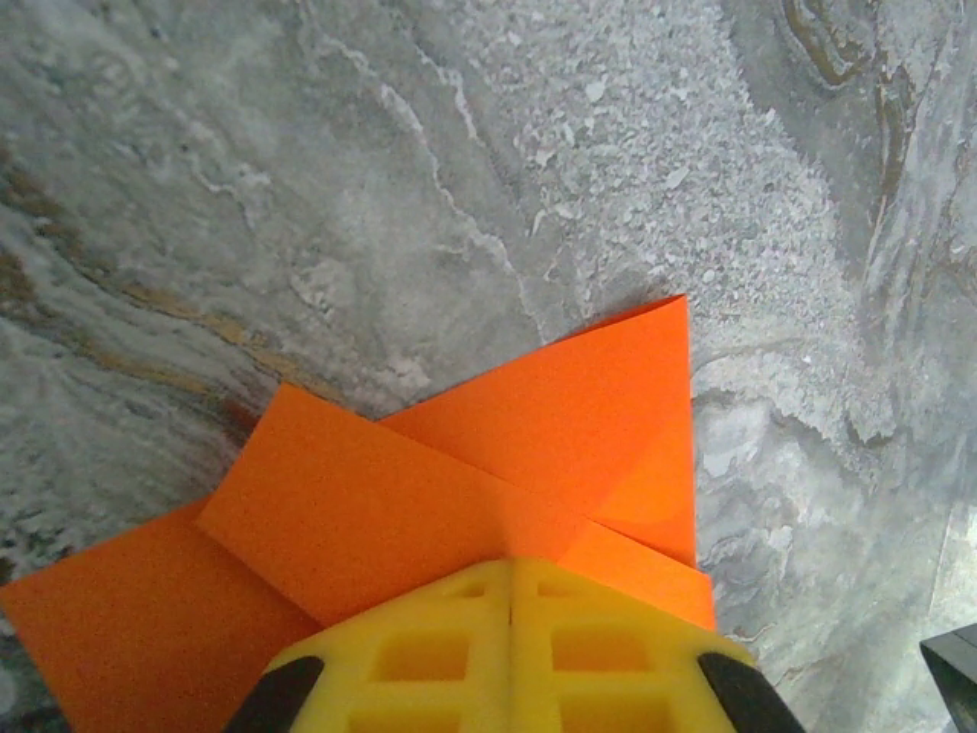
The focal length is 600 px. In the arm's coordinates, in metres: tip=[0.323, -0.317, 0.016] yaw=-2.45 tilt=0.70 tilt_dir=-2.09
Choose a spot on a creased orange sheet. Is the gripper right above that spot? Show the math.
Creased orange sheet: at (582, 420)
Where the gripper would land: (499, 589)
Error right in the image ≈ 0.015 m
Error up in the image ≈ 0.026 m
Image right, in the arm's axes = (cos(yaw), sin(yaw)) = (cos(-2.45), sin(-2.45)) = (-0.770, -0.638)
Image up, in the arm's axes = (-sin(yaw), cos(yaw)) = (0.638, -0.770)
Move = error right * image right + error up * image up = 0.015 * (-0.770, -0.638) + 0.026 * (0.638, -0.770) = (0.005, -0.030) m
New position = tip + move = (0.323, -0.317) + (0.005, -0.030) = (0.328, -0.347) m
Distance to move = sqrt(0.005^2 + (-0.030)^2) = 0.030 m
Lined up (within 0.02 m)? 0.030 >= 0.02, so no
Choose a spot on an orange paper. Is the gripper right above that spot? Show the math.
Orange paper: at (150, 632)
Where the gripper would land: (499, 589)
Error right in the image ≈ -0.047 m
Error up in the image ≈ 0.014 m (measured in the arm's xy plane; from this camera angle, the point appears below the landing spot)
Image right, in the arm's axes = (cos(yaw), sin(yaw)) = (cos(-2.45), sin(-2.45)) = (-0.770, -0.638)
Image up, in the arm's axes = (-sin(yaw), cos(yaw)) = (0.638, -0.770)
Move = error right * image right + error up * image up = -0.047 * (-0.770, -0.638) + 0.014 * (0.638, -0.770) = (0.045, 0.019) m
New position = tip + move = (0.323, -0.317) + (0.045, 0.019) = (0.368, -0.298) m
Distance to move = sqrt(0.045^2 + 0.019^2) = 0.049 m
Lined up (within 0.02 m)? 0.049 >= 0.02, so no
